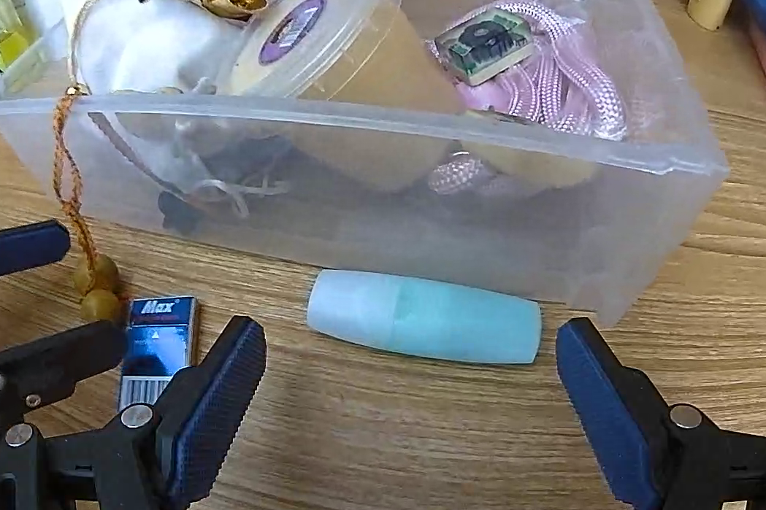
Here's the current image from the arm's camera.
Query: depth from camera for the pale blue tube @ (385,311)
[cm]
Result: 13.1 cm from the camera.
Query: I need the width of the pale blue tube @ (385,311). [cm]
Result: I'd say 2.3 cm.
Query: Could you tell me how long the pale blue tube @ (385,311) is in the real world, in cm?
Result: around 7.1 cm
